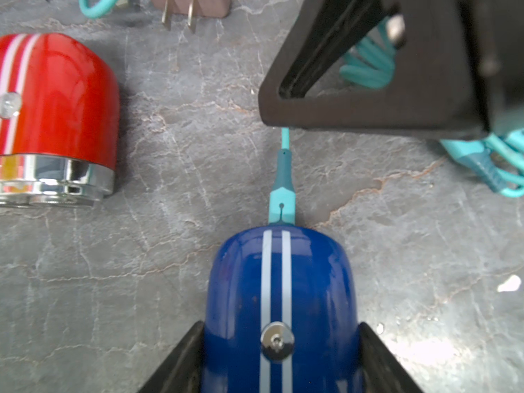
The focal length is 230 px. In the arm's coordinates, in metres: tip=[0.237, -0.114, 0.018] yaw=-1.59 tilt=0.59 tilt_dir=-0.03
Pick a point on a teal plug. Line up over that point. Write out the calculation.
Teal plug: at (281, 203)
Spot straight below the gripper: (281, 330)
Error right in the picture ≈ 0.000 m
Error up in the picture ≈ 0.049 m
Picture right, in the arm's axes = (cos(yaw), sin(yaw)) = (cos(-1.59), sin(-1.59)) = (-0.019, -1.000)
Picture up, in the arm's axes = (-sin(yaw), cos(yaw)) = (1.000, -0.019)
Move = error right · picture right + error up · picture up = 0.000 · (-0.019, -1.000) + 0.049 · (1.000, -0.019) = (0.049, -0.001) m
Goal = tip + move = (0.237, -0.114) + (0.049, -0.001) = (0.286, -0.115) m
Length of the move = √(0.049² + (-0.001)²) = 0.049 m
Lined up to begin with (within 0.02 m)? 0.049 ≥ 0.02, so no
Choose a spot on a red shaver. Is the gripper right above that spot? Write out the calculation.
Red shaver: at (35, 109)
Spot straight below the gripper: (281, 330)
Error right in the picture ≈ -0.095 m
Error up in the picture ≈ 0.082 m
Picture right, in the arm's axes = (cos(yaw), sin(yaw)) = (cos(-1.59), sin(-1.59)) = (-0.019, -1.000)
Picture up, in the arm's axes = (-sin(yaw), cos(yaw)) = (1.000, -0.019)
Move = error right · picture right + error up · picture up = -0.095 · (-0.019, -1.000) + 0.082 · (1.000, -0.019) = (0.084, 0.093) m
Goal = tip + move = (0.237, -0.114) + (0.084, 0.093) = (0.321, -0.021) m
Length of the move = √(0.084² + 0.093²) = 0.125 m
Lined up (within 0.02 m)? 0.125 ≥ 0.02, so no
